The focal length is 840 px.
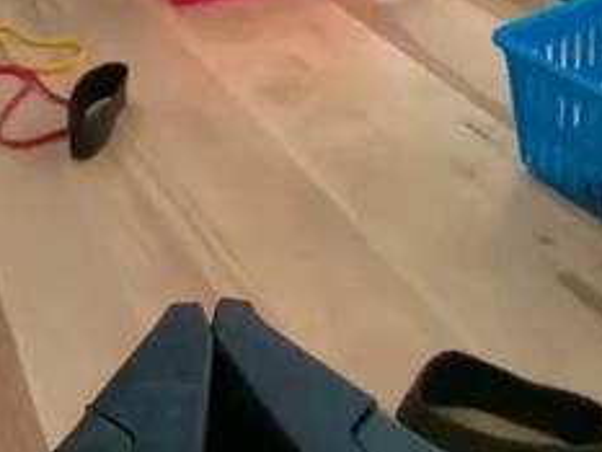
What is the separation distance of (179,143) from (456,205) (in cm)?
12.2

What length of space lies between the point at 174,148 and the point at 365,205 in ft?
0.300

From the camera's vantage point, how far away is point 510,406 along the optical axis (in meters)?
0.249

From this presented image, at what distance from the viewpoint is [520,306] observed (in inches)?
11.72

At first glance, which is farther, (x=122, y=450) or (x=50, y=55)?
(x=50, y=55)

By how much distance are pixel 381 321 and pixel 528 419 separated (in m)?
0.061

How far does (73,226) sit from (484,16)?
246 mm

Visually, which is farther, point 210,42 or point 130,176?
point 210,42

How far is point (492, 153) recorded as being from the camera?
364mm

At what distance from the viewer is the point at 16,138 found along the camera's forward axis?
1.257 feet

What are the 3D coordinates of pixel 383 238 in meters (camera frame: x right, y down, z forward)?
(0.028, 0.005, 0.323)

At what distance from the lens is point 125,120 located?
15.44 inches

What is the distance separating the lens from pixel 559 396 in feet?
0.803

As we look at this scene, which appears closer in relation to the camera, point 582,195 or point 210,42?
point 582,195

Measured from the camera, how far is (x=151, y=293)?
0.302 meters

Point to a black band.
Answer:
(510,424)

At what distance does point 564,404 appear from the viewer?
0.244m

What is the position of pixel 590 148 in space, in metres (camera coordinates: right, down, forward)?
(0.096, -0.027, 0.311)
